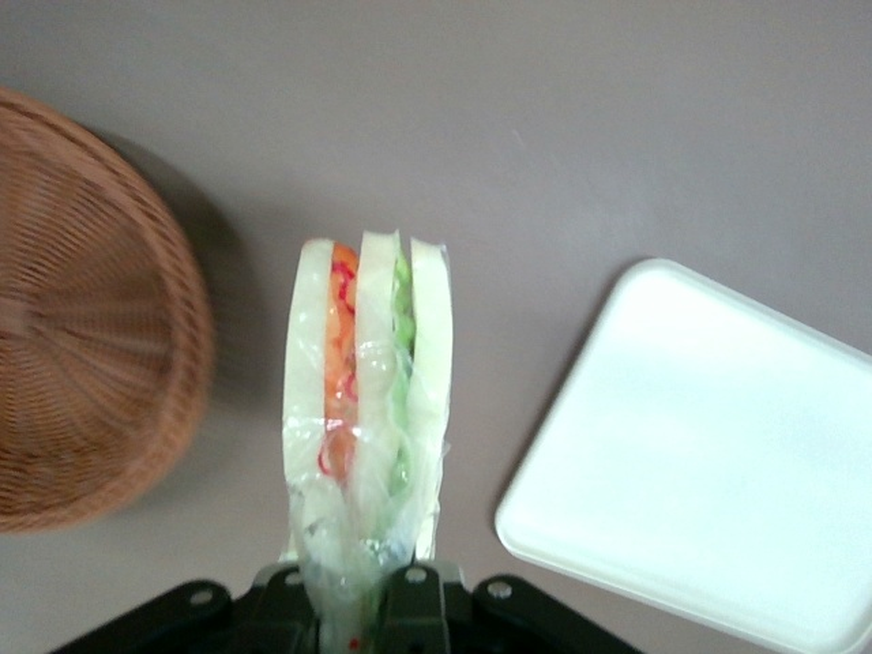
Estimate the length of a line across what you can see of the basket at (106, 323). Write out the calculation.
True size ≈ 24.0 cm
Edge pixels: (106, 146), (106, 512)
Apparent size = 512 - 146 = 366 px
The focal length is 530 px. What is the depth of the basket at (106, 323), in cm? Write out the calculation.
Distance from the camera = focal length × true size / apparent size = 530 × 24.0 / 366 = 34.8 cm
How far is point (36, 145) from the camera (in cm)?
32.9
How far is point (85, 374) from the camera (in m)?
0.38
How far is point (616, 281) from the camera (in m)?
0.40
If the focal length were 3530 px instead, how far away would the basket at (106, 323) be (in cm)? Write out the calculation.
Distance from the camera = focal length × true size / apparent size = 3530 × 24.0 / 366 = 231.5 cm
